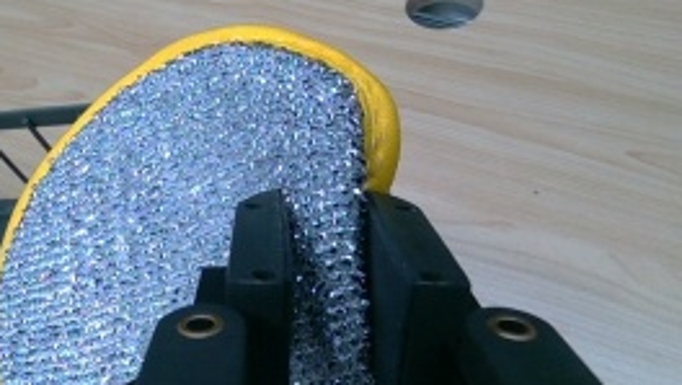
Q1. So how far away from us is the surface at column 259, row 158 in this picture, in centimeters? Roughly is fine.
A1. 10 cm, roughly.

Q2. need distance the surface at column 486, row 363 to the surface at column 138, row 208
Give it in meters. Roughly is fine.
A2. About 0.07 m apart.

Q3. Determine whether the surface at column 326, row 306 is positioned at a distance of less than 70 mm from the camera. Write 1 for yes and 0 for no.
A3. 0

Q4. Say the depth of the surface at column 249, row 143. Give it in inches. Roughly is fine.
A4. Around 4 in.

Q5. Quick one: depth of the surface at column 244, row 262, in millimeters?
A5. About 77 mm from the camera.

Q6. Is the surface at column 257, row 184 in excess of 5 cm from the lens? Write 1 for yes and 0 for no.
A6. 1

